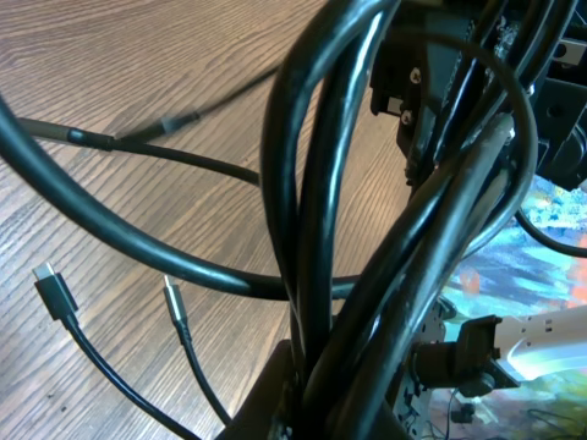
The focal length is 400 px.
1. Judge whether the point at (18, 227) lies more than 80 centimetres away from the camera. Reply YES or NO.
NO
2. How far does the point at (76, 369) lie from the point of view of this shot, in cm? Round it.
33
3. At what distance from the camera does the point at (467, 260) appear, in cm? Round it.
114
4. Which is closest to the camera between the point at (572, 414) and the point at (45, 125)?
point at (45, 125)
5. Give the 3D distance separating the point at (572, 414) and the point at (45, 125). Report lengths in cm. Round it.
174
6. Can you tell how far the point at (257, 133) is from the camera, in cm? Round it.
54
7. The point at (95, 293) is how far from the camera, in cm? Round it.
36
8. how far the point at (257, 133) from the point at (76, 369)
Report lengths in cm. Round it.
34
